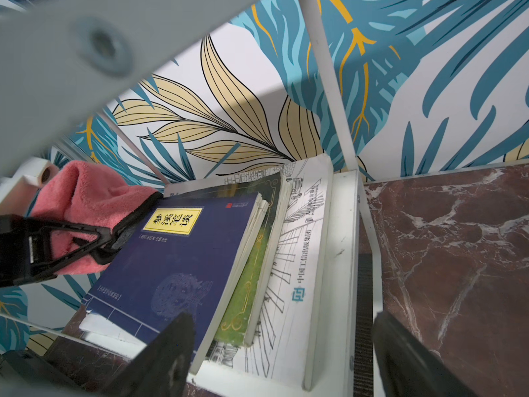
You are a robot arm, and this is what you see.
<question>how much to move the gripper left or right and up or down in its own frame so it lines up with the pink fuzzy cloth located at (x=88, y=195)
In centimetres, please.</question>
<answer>left: 24.3 centimetres and down: 3.5 centimetres</answer>
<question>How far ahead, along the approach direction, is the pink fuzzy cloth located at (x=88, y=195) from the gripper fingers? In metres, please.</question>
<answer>roughly 0.182 metres</answer>
